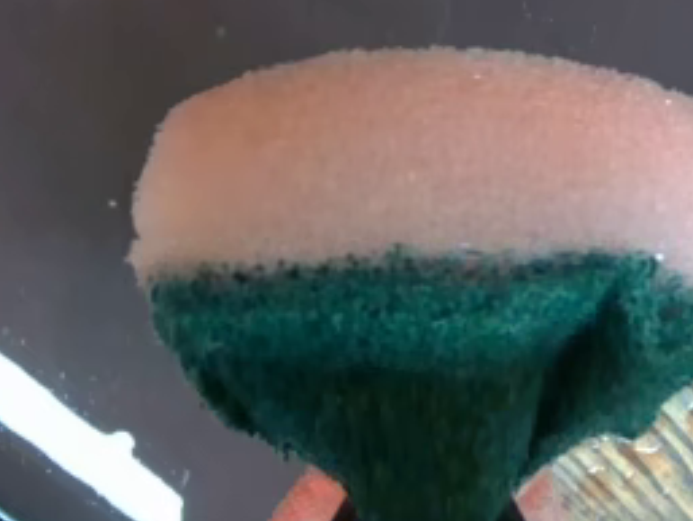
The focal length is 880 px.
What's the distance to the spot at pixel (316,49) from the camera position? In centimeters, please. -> About 21.4 centimeters.
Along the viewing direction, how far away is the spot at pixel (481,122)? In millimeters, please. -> About 72 millimeters.
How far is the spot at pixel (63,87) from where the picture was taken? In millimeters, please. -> About 219 millimeters.
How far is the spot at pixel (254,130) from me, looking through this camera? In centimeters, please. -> About 7.4 centimeters.
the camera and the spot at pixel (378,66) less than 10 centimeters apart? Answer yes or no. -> Yes.
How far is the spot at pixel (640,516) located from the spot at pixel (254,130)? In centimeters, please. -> About 22.4 centimeters.
